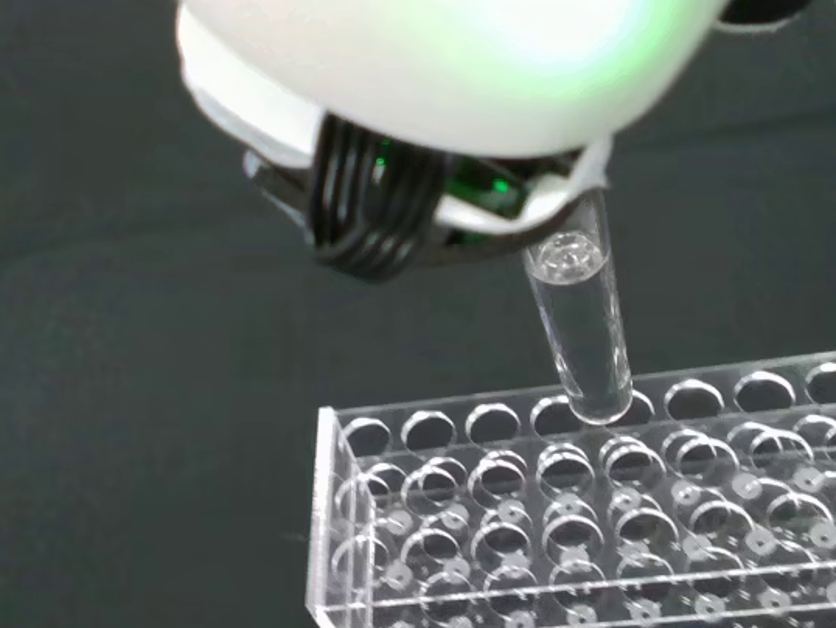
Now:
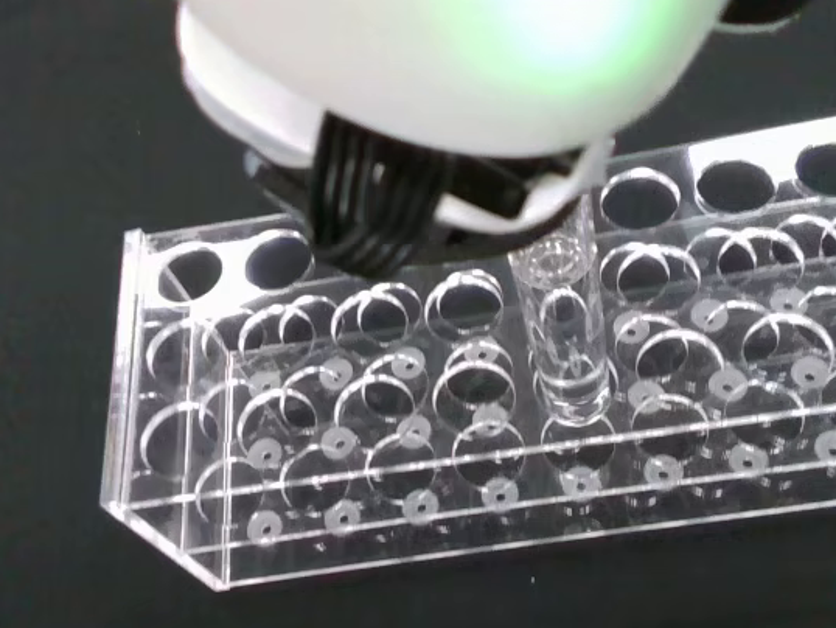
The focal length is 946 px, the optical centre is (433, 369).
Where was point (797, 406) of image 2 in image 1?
[810, 561]
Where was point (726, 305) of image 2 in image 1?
[759, 480]
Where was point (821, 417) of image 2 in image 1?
[828, 570]
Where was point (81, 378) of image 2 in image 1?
[253, 509]
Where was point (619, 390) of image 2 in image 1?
[676, 540]
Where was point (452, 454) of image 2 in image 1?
[550, 583]
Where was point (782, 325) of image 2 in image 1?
[799, 500]
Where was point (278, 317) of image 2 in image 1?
[419, 472]
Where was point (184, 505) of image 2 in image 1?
[348, 612]
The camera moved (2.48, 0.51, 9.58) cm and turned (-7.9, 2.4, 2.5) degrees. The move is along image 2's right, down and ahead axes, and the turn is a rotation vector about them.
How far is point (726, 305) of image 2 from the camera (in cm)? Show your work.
Match in image 1: (759, 480)
Lens distortion: small
Without the rotation = (759, 480) rotated by (7.9, -2.4, -2.5) degrees = (715, 335)
Shift in y = 335 - 305 = 30 px
Pixels from centre = 335 - 369 = -34 px
Depth = (focal length · move down - pixels from centre · move ahead) / shift = (946 · 0.51 - (-34) · 9.58) / 30 = (482.46 - (-325.72)) / 30 = 808.18 / 30 = 26.9 cm
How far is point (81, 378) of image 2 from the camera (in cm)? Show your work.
Match in image 1: (253, 509)
Lens distortion: small
Without the rotation = (253, 509) rotated by (7.9, -2.4, -2.5) degrees = (217, 387)
Shift in x = 217 - 81 = 136 px
Pixels from centre = 217 - 433 = -216 px
Depth = (focal length · move right - pixels from centre · move ahead) / shift = (946 · 2.48 - (-216) · 9.58) / 136 = (2346.08 - (-2069.28)) / 136 = 4415.36 / 136 = 32.5 cm
